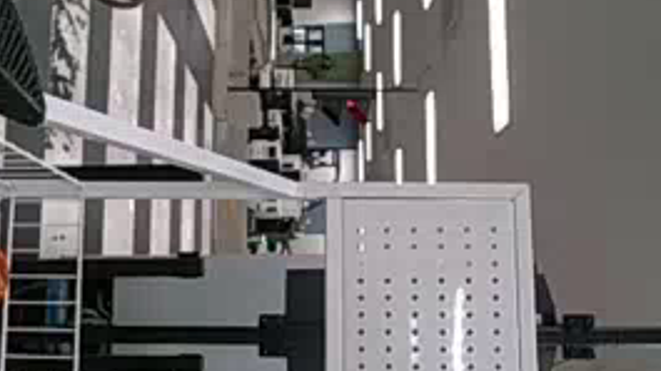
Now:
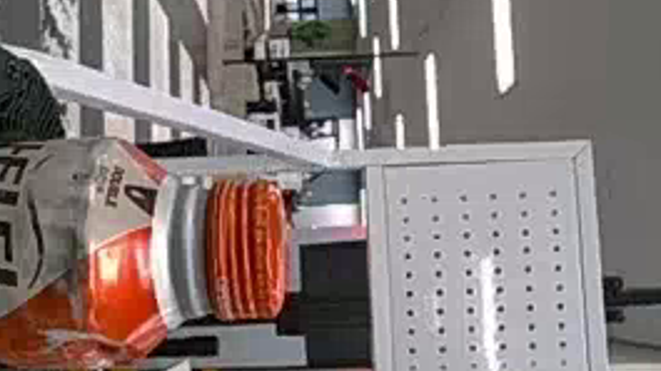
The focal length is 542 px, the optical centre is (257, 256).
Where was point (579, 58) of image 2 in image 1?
[570, 103]
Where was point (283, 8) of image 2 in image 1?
[290, 39]
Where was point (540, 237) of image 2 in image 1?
[481, 269]
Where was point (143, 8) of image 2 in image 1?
[151, 34]
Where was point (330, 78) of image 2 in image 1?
[332, 110]
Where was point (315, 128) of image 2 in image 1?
[316, 157]
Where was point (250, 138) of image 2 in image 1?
[218, 168]
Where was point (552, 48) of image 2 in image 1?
[545, 92]
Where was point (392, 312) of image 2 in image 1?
[344, 331]
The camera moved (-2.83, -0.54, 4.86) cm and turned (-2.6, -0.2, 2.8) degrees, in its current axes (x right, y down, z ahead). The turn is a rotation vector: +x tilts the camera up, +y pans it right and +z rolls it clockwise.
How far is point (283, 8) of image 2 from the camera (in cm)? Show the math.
Same point in image 1: (290, 39)
Lens distortion: small
Corrected for the turn = (290, 39) rotated by (2.6, 0.2, -2.8) degrees = (281, 8)
Shift in x = 281 − 283 = -2 px, too small to triangulate
Estimated depth ≈ 814.1 cm
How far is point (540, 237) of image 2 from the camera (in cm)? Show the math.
Same point in image 1: (481, 269)
Lens distortion: small
Corrected for the turn = (481, 269) rotated by (2.6, 0.2, -2.8) degrees = (483, 233)
Shift in x = 483 − 540 = -57 px
Pixels from centre = 483 − 257 = 226 px
Depth = (focal length × move right − pixels from centre × move ahead) / shift = (542 × (-2.83) − 226 × 4.86) / (-57) = (-1533.86 − 1098.36) / (-57) = -2632.22 / (-57) = 46.2 cm
